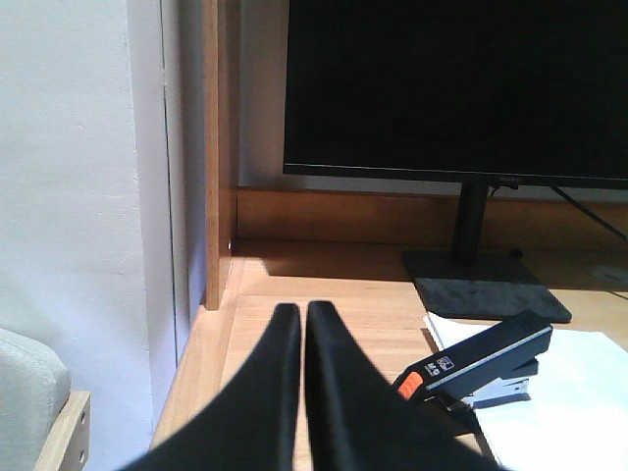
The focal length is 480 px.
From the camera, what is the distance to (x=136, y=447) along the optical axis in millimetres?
607

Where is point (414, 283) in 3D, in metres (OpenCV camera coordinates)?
(0.147, 0.089, 0.637)

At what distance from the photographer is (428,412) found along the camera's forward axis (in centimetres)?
38.3

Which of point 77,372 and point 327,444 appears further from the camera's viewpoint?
point 77,372

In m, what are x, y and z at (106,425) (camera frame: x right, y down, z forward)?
(-0.238, 0.255, 0.593)

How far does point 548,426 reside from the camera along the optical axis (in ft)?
1.333

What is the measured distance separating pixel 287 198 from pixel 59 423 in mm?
402

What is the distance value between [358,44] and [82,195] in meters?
0.327

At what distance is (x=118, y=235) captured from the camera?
51.2 centimetres

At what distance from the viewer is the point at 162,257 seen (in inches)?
23.00

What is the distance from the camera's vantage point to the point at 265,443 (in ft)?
0.206

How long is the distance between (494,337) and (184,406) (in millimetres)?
264

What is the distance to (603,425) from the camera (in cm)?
41.1

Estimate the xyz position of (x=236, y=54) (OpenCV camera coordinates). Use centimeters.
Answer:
(-8.5, -21.0, 63.1)

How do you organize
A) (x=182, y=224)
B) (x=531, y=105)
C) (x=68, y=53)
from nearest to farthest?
(x=68, y=53), (x=531, y=105), (x=182, y=224)

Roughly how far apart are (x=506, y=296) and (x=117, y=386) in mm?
484

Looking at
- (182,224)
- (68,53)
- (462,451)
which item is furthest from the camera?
(182,224)

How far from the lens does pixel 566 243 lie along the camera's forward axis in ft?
2.530

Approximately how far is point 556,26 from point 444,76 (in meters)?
0.123

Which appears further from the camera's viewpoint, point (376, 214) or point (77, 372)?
point (376, 214)

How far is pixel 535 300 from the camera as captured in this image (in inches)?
23.71

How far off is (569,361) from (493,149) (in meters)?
0.236

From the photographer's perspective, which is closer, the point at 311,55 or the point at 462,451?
the point at 462,451
